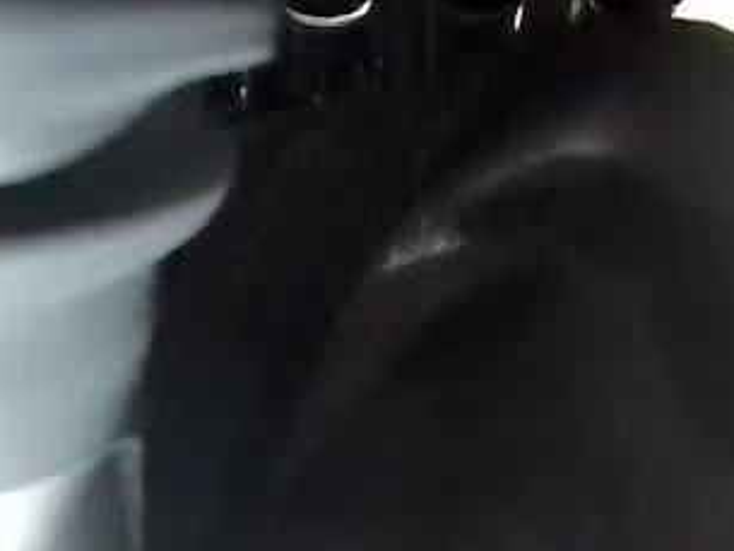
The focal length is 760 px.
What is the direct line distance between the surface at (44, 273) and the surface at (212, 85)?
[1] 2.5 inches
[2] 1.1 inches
2

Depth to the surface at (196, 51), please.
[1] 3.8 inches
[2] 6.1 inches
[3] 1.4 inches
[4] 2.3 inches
4

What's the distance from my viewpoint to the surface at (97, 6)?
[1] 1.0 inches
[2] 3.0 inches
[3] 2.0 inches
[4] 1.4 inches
3

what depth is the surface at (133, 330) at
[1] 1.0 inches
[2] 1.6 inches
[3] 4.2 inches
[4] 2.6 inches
4

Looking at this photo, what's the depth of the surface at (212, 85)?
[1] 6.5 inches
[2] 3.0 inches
2

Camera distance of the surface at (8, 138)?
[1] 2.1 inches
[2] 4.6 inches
1

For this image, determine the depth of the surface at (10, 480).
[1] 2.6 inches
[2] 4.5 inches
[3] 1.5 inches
1

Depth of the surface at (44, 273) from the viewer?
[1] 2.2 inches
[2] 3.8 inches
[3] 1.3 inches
1

